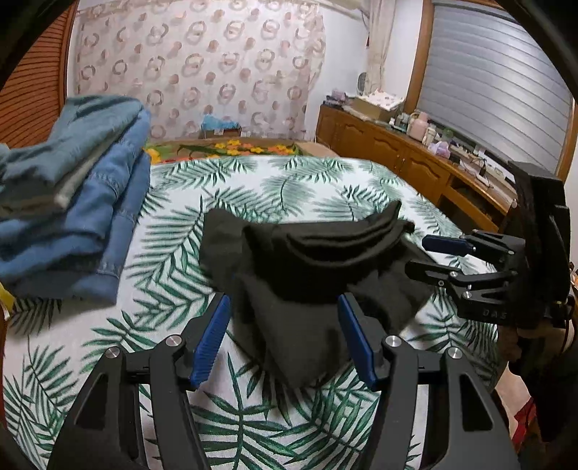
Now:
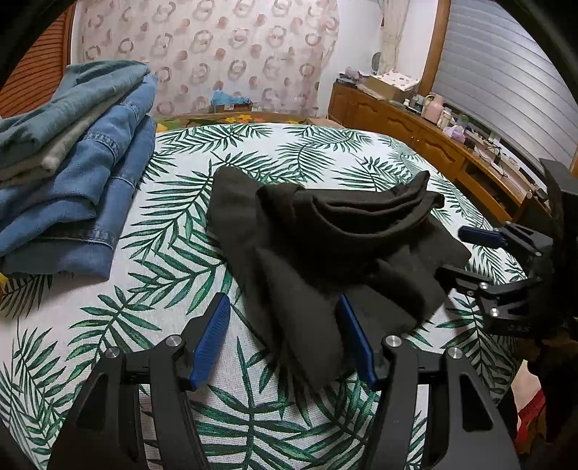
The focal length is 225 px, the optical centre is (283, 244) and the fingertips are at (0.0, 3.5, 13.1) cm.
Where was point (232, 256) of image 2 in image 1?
[222, 285]
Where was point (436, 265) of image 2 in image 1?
[408, 283]
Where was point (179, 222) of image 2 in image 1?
[176, 256]
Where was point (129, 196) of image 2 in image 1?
[130, 231]
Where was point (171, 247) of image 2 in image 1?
[170, 278]
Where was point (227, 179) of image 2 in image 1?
[216, 220]
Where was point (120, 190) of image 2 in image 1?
[123, 226]
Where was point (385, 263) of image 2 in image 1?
[354, 287]
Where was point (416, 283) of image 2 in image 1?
[384, 304]
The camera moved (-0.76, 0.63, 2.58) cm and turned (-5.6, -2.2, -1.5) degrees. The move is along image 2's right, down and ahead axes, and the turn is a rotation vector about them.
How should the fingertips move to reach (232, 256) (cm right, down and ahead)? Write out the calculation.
In image 1: (222, 285)
Lens distortion: small
Without the rotation = (222, 285) rotated by (5.6, 2.2, 1.5) degrees = (231, 261)
Disparity in y = 261 − 256 = 5 px, too small to triangulate
Estimated depth ≈ 13.6 cm
Right of the camera = (x − centre x) × depth ÷ focal length = (232 − 283) × 13.6 ÷ 225 = -3.1 cm
Down from the camera = (y − centre y) × depth ÷ focal length = (256 − 244) × 13.6 ÷ 225 = 0.7 cm
From the fingertips = (right, down, depth) − fingertips = (-3.1, 0.7, 13.6) − (0.0, 3.5, 13.1) = (-3.1, -2.8, 0.5) cm
Between the fingers? no
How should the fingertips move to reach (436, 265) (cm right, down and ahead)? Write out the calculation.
In image 1: (408, 283)
Lens distortion: too large to triangulate
Estimated depth ≈ 14.3 cm
Right of the camera ≈ 11.8 cm
Down from the camera ≈ 1.7 cm
From the fingertips = (right, down, depth) − fingertips = (11.8, 1.7, 14.3) − (0.0, 3.5, 13.1) = (11.8, -1.8, 1.2) cm
Between the fingers? no
